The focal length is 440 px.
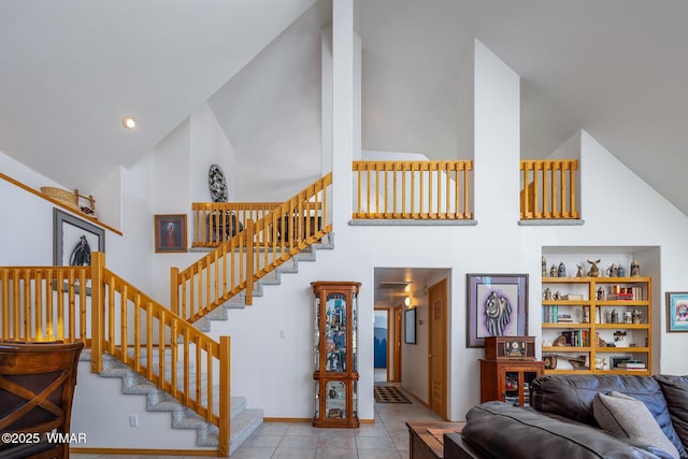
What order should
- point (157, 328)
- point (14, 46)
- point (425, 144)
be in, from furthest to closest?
1. point (425, 144)
2. point (157, 328)
3. point (14, 46)

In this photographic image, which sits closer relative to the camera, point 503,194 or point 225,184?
point 503,194

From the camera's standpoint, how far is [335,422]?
17.1ft

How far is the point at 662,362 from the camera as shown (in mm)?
5555

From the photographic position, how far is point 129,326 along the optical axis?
6539mm

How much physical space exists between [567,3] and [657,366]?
4512 mm

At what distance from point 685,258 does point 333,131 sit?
15.6 feet

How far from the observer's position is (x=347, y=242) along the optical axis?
5695 mm

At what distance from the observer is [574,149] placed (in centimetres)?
598

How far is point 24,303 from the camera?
13.7ft

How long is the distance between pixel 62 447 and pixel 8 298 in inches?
78.0

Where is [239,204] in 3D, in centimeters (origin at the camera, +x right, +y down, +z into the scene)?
(-178, -42, 757)

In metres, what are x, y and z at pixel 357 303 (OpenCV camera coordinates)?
(0.17, 0.91, 5.47)

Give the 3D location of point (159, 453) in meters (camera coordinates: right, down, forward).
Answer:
(-1.74, 2.11, 4.19)

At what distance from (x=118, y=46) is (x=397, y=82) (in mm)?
5278

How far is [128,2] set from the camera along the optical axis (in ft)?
14.5

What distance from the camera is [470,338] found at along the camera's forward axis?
5.55 m

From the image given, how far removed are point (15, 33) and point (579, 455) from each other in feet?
16.8

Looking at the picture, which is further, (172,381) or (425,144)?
(425,144)

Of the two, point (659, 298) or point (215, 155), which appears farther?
point (215, 155)

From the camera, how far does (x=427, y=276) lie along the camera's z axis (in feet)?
22.7

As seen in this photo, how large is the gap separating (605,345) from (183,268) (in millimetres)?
6282

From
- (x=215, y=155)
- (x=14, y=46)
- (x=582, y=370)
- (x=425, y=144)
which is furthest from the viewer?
(x=425, y=144)
